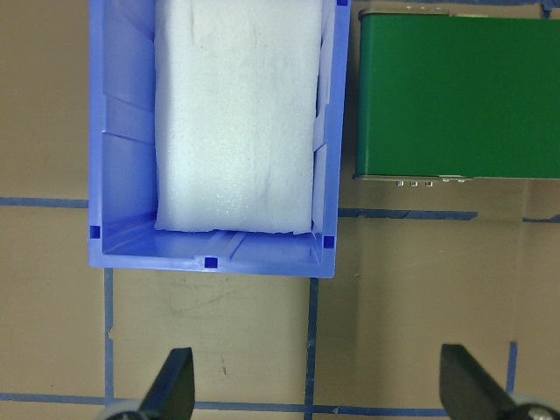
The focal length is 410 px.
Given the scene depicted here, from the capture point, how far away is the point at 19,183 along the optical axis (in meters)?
0.465

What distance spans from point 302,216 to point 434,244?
16.2 centimetres

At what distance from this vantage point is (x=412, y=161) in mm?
386

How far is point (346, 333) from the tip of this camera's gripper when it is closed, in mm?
336

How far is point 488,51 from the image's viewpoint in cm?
37.9

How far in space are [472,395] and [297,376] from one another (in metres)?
0.392

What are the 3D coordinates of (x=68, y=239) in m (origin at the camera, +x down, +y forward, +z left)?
(0.032, 0.470, 0.248)

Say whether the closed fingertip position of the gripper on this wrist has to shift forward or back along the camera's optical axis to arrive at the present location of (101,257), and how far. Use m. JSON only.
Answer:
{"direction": "forward", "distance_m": 0.171}

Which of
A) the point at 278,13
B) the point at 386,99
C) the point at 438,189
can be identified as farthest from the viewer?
the point at 438,189

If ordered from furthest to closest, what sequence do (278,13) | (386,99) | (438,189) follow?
(438,189), (278,13), (386,99)

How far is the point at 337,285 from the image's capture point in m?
0.474

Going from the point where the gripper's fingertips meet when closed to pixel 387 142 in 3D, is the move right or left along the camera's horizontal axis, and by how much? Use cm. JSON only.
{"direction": "right", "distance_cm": 8.7}

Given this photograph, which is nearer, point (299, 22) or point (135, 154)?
point (135, 154)

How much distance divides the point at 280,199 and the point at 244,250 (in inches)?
3.32

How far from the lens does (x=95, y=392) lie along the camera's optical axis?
486 mm

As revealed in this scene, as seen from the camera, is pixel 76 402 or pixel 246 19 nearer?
pixel 246 19

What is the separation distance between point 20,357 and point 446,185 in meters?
0.541

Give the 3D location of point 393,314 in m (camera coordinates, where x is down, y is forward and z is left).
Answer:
(0.121, 0.477, -0.130)

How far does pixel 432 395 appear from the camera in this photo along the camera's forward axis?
48.5cm

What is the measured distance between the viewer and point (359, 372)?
483 mm

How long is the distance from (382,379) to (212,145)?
13.24 inches

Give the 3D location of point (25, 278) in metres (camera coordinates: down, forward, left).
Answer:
(0.079, 0.475, 0.301)

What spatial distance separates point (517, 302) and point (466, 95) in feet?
0.841

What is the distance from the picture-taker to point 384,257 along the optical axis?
0.471 metres

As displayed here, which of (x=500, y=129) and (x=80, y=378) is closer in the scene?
(x=500, y=129)

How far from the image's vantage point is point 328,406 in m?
0.487

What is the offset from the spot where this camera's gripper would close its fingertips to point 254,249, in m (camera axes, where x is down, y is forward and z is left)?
(-0.022, 0.215, 0.039)
